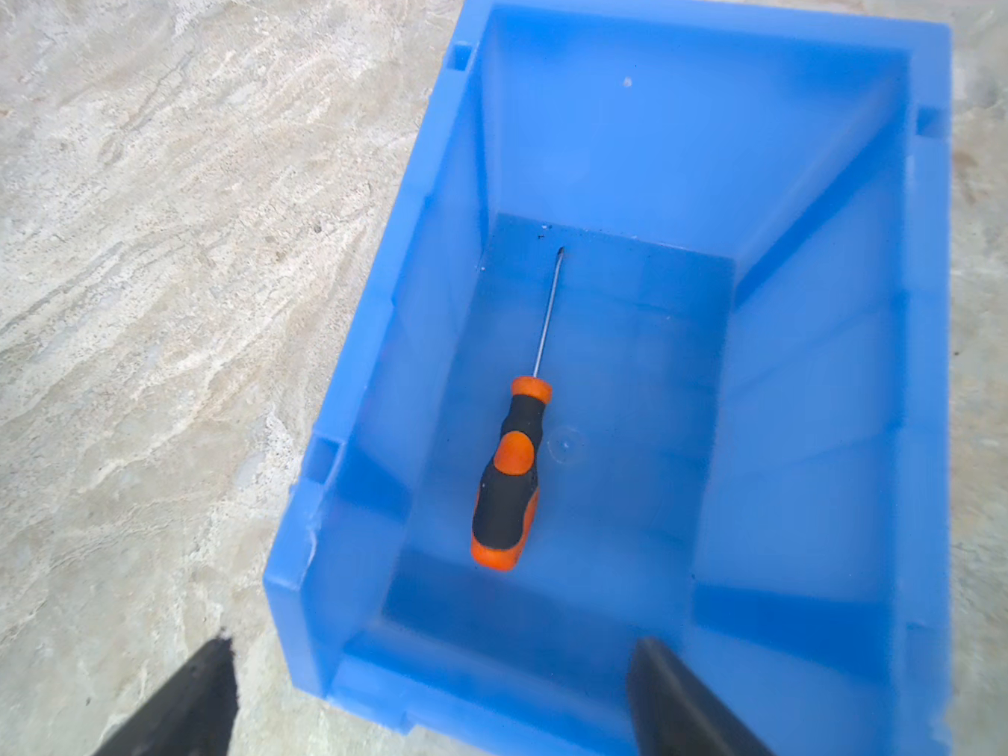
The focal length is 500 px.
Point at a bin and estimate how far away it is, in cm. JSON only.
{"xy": [708, 13], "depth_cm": 17.1}
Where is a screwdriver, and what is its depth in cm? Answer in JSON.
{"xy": [511, 467], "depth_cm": 21.8}
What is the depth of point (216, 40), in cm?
36.1
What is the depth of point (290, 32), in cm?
35.6
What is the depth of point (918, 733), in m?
0.106
